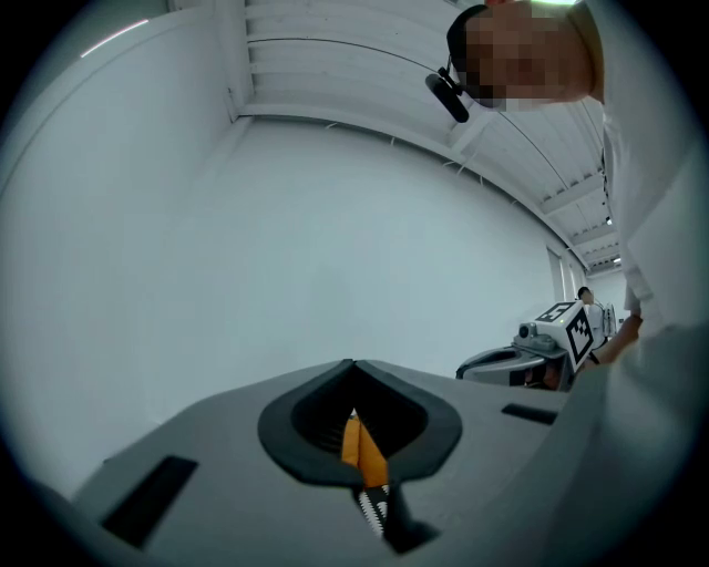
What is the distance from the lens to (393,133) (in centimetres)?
116.3

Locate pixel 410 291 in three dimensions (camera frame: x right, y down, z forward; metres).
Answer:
(0.364, 0.060, 1.032)

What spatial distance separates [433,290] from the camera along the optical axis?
1068 millimetres

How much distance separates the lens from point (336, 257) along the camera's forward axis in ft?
3.22

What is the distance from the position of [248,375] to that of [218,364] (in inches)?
7.26

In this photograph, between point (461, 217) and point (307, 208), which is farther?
point (461, 217)

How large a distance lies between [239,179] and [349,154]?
866mm

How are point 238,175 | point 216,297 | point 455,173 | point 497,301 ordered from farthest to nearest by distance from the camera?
point 455,173 > point 497,301 > point 238,175 > point 216,297

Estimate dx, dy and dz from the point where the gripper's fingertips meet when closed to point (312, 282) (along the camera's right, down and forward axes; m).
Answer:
(-0.235, -0.051, 0.816)

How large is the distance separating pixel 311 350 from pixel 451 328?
3.035 ft

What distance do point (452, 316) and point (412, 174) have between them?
1200mm

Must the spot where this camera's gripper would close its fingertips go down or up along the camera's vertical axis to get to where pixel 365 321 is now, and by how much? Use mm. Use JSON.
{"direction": "down", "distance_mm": 172}

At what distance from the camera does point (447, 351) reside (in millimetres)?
1002

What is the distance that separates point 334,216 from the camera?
1031mm

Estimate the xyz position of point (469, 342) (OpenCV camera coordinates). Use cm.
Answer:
(85.5, 44.7, 105.2)

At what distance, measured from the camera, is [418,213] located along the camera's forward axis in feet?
3.84

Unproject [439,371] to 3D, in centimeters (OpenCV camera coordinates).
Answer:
(57.0, 59.3, 96.2)

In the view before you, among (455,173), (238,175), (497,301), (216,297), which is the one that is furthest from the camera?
(455,173)

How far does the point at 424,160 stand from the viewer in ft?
4.37

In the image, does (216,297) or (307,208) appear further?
(307,208)

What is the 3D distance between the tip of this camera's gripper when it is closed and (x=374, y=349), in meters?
0.88

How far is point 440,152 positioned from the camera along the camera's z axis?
1.24 m

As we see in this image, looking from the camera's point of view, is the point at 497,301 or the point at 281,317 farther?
the point at 497,301

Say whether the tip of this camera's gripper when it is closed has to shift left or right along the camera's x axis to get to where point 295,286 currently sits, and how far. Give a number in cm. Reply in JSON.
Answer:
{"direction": "left", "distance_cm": 33.1}

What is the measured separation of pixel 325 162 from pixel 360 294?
1.03 metres

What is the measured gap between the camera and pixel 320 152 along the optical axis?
1.12 meters

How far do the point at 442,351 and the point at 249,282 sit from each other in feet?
4.17
